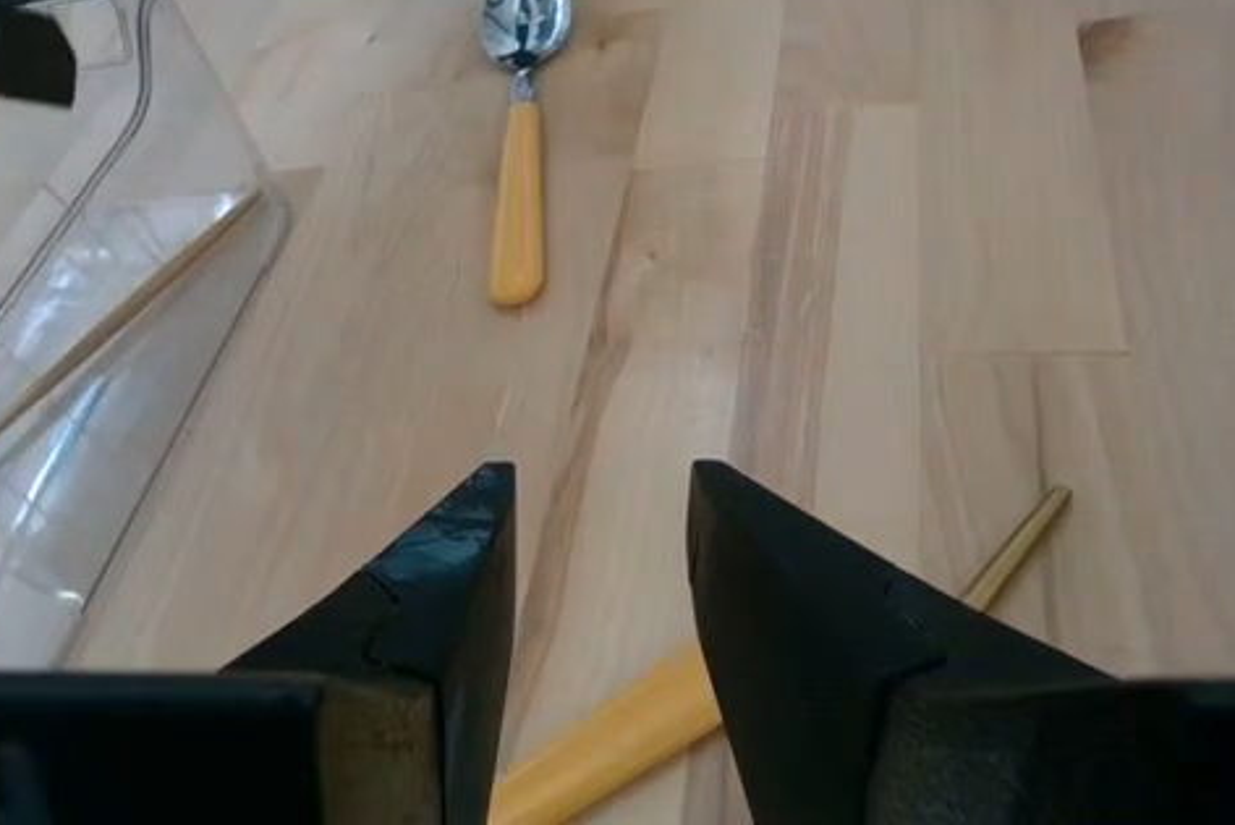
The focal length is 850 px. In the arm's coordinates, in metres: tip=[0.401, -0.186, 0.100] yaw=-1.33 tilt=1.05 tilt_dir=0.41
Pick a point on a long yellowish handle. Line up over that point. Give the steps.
Long yellowish handle: at (639, 721)
Where the gripper would land: (693, 734)
Gap right in the image ≈ -0.011 m
Gap up in the image ≈ 0.004 m
Image right, in the arm's axes = (cos(yaw), sin(yaw)) = (cos(-1.33), sin(-1.33)) = (0.238, -0.971)
Image up, in the arm's axes = (-sin(yaw), cos(yaw)) = (0.971, 0.238)
Move = gap right × image right + gap up × image up = -0.011 × (0.238, -0.971) + 0.004 × (0.971, 0.238) = (0.001, 0.012) m
Target = tip + move = (0.401, -0.186) + (0.001, 0.012) = (0.402, -0.174) m
Distance to move = √(0.001² + 0.012²) = 0.012 m
Already lined up (within 0.02 m)? 0.012 < 0.02, so yes
